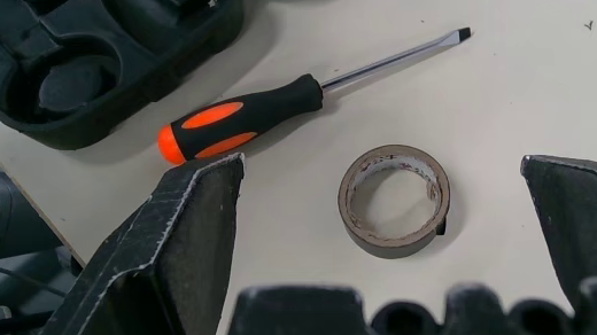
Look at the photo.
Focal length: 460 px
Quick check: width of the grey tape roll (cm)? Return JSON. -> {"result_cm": 4.7}
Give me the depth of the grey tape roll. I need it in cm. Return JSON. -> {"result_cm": 21.0}
